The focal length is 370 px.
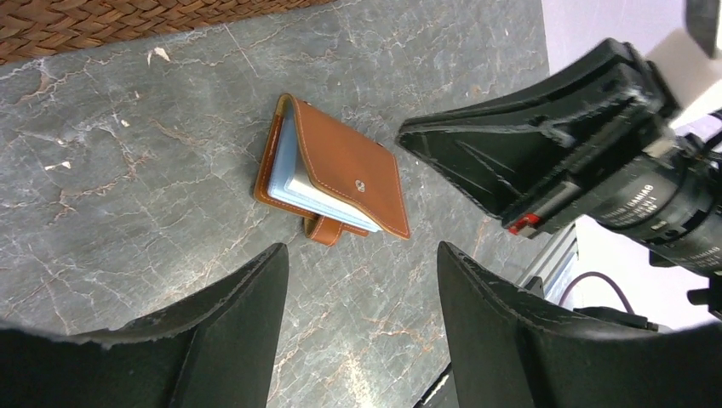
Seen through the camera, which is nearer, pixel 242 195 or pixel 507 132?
pixel 507 132

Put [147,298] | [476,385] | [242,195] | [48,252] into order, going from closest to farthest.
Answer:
[476,385], [48,252], [147,298], [242,195]

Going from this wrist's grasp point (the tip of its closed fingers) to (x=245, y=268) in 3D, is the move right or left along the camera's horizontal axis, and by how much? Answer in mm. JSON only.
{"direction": "left", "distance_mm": 35}

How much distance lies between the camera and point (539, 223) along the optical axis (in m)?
0.206

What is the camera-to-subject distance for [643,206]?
18.9 cm

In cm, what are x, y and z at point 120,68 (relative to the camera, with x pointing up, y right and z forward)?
(6.6, -12.0, 17.7)

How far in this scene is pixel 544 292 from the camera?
582 millimetres

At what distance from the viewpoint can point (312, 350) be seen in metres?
0.261

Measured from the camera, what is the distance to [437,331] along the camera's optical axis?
0.372 m

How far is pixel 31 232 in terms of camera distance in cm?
15.5

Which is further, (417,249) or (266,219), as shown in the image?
(417,249)

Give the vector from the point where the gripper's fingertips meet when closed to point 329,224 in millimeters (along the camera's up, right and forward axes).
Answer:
(5, -24, 99)

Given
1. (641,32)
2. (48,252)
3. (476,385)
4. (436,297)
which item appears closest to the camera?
(476,385)

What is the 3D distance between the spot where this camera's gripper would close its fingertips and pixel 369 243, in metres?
0.152

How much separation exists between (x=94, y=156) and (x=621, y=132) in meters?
0.243

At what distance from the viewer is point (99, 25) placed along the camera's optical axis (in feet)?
0.481

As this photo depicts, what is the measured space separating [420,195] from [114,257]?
24.6 centimetres

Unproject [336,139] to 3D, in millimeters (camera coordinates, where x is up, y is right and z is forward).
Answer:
(42, -20, 238)

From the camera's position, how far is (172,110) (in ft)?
0.635

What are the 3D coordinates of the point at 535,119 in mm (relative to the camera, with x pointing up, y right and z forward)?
(43, 85, 186)

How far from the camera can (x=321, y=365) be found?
0.267 metres

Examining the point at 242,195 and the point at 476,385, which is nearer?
the point at 476,385

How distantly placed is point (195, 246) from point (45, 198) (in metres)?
0.069

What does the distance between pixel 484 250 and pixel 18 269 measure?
40.5 centimetres

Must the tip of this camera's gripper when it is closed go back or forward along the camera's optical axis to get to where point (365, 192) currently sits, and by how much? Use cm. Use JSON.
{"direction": "forward", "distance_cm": 8.4}

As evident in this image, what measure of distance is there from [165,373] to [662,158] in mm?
194

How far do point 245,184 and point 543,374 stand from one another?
0.197m
